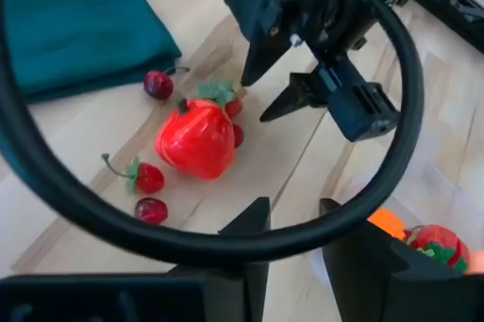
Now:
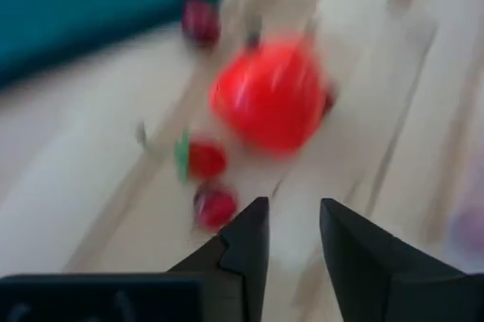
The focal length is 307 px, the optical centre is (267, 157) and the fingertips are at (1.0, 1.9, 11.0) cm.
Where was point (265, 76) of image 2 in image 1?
[195, 131]
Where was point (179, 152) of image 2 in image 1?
[130, 171]
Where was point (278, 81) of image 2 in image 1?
[203, 135]
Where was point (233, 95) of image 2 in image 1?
[172, 141]
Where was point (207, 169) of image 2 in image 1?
[148, 186]
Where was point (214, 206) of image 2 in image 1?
[151, 213]
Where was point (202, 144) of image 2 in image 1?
[147, 169]
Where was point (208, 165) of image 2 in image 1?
[151, 183]
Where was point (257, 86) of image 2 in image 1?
[188, 136]
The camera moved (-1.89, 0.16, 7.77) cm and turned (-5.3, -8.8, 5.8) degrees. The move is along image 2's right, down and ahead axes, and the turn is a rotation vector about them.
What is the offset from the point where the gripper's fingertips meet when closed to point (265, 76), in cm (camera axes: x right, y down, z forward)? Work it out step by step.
In image 1: (195, 131)
Lens distortion: small
With the camera's turn undone = (195, 131) rotated by (5.3, 8.8, -5.8) degrees = (239, 108)
Disparity in y = 108 − 76 = 32 px
Pixels from centre = 108 − 157 = -49 px
Depth = (focal length × move down − pixels from centre × move ahead) / disparity = (307 × 0.16 − (-49) × 7.77) / 32 = (49.12 − (-380.73)) / 32 = 429.85 / 32 = 13.4 cm
Right of the camera = (x − centre x) × depth / focal length = (265 − 267) × 13.4 / 307 = -0.1 cm
Down from the camera = (y − centre y) × depth / focal length = (76 − 157) × 13.4 / 307 = -3.5 cm
Offset = (right, down, depth) − fingertips = (-0.1, -3.5, 13.4) − (1.0, 1.9, 11.0) = (-1.1, -5.4, 2.4) cm
Between the fingers? no
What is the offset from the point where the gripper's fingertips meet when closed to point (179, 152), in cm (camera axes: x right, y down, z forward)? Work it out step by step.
In image 1: (130, 171)
Lens distortion: small
With the camera's turn undone = (130, 171) rotated by (5.3, 8.8, -5.8) degrees = (184, 153)
Disparity in x = 184 − 179 = 5 px, too small to triangulate
Depth by eye ≈ 16.4 cm
Right of the camera = (x − centre x) × depth / focal length = (179 − 267) × 16.4 / 307 = -4.7 cm
Down from the camera = (y − centre y) × depth / focal length = (152 − 157) × 16.4 / 307 = -0.3 cm
Offset = (right, down, depth) − fingertips = (-4.7, -0.3, 16.4) − (1.0, 1.9, 11.0) = (-5.7, -2.2, 5.4) cm
Between the fingers? no
